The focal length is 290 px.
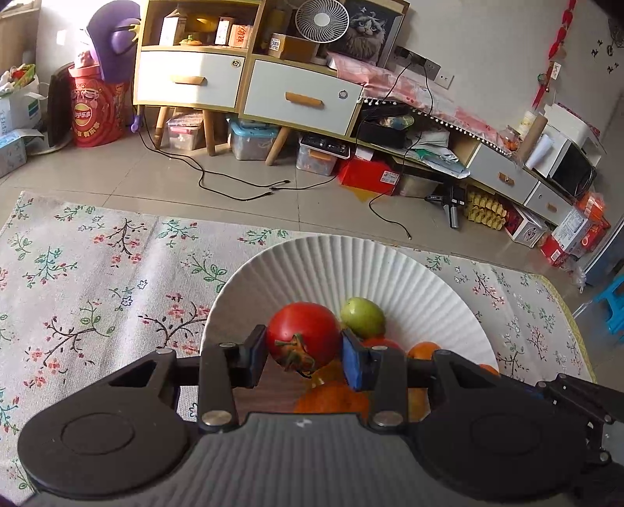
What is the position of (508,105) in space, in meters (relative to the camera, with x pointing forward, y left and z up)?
(1.016, -1.035, 0.815)

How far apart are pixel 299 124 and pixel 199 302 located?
865 millimetres

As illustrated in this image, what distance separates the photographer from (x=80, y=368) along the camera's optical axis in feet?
0.45

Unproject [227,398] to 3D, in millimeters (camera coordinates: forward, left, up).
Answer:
(69, 20, -34)

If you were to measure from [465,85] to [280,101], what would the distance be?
2.915ft

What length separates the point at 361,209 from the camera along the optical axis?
1.00m

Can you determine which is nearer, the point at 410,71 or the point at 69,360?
the point at 69,360

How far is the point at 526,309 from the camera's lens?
1.015 ft

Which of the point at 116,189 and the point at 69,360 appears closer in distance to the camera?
the point at 69,360

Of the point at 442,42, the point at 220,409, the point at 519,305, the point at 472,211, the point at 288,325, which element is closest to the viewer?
the point at 220,409

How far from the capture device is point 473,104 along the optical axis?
1.05 meters

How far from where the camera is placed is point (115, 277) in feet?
0.63

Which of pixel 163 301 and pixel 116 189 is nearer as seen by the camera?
pixel 163 301

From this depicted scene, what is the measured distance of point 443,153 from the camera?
0.99 metres

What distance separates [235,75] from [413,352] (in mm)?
918

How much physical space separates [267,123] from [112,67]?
0.64 m

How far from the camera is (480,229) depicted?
1.22 m

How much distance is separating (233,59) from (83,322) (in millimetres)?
878

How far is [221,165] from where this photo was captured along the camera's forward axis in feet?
3.15

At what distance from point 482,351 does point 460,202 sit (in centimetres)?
108.7

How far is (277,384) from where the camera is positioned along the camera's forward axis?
15.7 centimetres

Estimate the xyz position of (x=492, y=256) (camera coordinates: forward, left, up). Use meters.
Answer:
(1.090, -0.838, 0.047)

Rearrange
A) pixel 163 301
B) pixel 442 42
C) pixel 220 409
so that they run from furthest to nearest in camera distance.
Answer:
1. pixel 442 42
2. pixel 163 301
3. pixel 220 409
